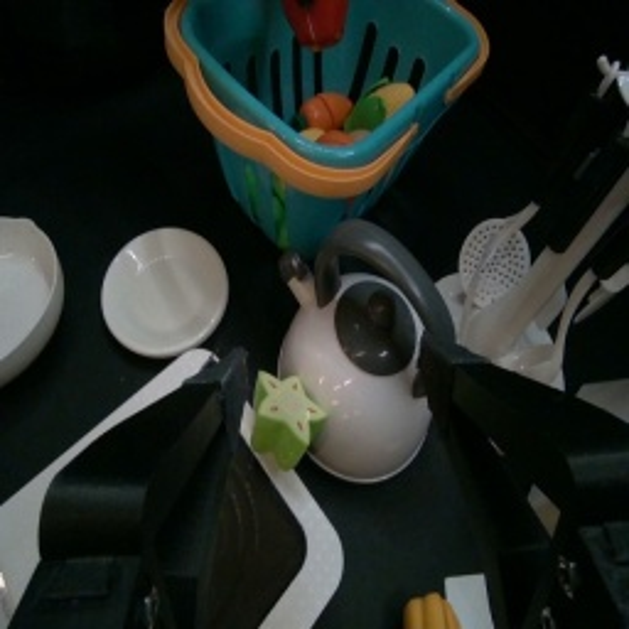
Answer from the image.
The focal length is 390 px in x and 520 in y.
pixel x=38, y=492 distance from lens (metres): 0.239
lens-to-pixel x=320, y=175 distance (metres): 0.250
